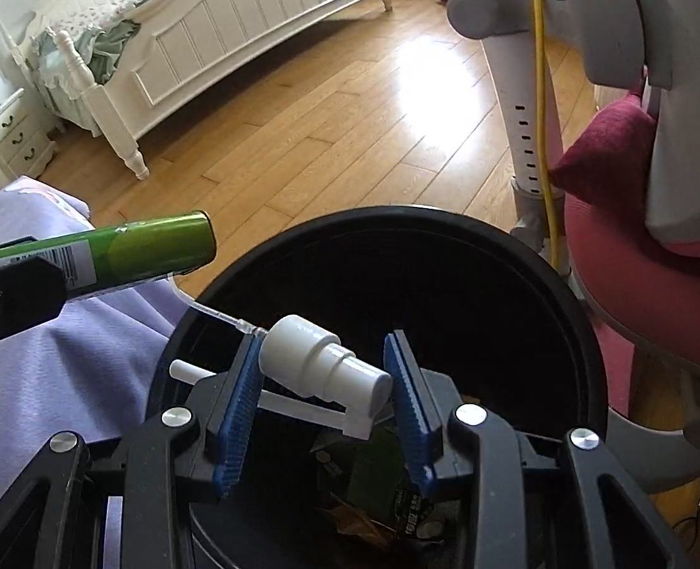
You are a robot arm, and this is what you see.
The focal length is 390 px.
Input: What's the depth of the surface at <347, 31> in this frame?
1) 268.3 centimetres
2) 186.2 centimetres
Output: 2
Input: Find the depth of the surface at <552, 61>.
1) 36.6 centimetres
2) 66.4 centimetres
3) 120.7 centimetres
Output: 3
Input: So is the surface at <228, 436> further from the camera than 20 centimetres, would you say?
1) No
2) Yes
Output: 1
